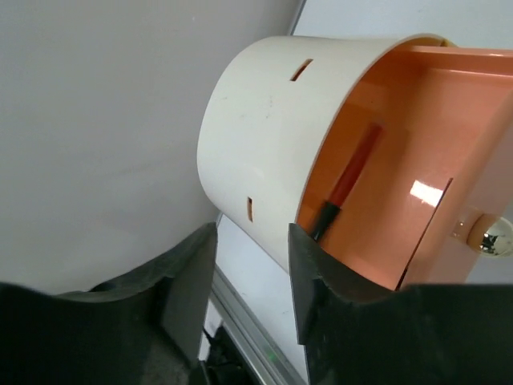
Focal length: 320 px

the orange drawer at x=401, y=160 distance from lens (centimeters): 21
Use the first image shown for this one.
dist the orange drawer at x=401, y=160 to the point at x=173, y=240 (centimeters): 63
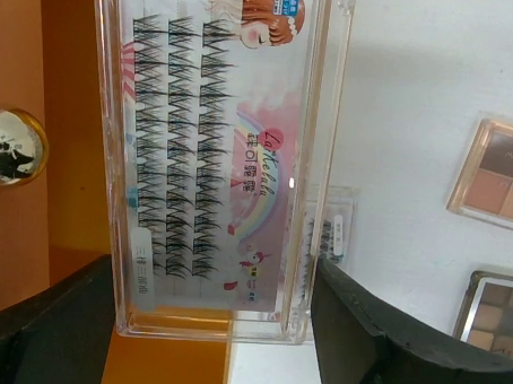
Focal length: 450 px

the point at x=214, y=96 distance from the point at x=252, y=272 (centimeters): 5
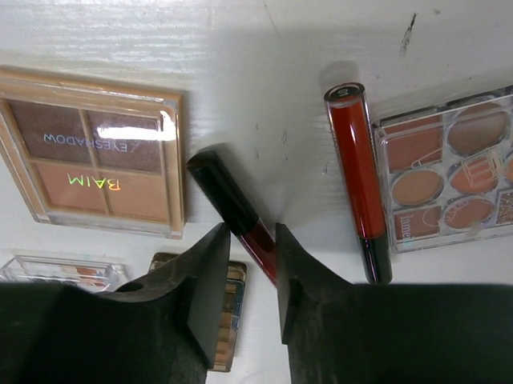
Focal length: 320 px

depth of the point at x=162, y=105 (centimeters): 11
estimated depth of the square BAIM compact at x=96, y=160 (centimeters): 12
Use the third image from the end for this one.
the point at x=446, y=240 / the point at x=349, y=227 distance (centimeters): 8
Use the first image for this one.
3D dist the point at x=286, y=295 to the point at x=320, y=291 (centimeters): 49
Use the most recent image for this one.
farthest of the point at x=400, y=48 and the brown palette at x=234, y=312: brown palette at x=234, y=312
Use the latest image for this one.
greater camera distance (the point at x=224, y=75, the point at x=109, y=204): point at x=109, y=204
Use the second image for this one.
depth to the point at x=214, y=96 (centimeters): 11
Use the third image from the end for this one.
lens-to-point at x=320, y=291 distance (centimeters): 8
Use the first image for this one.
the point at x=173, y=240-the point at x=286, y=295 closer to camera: point at x=286, y=295
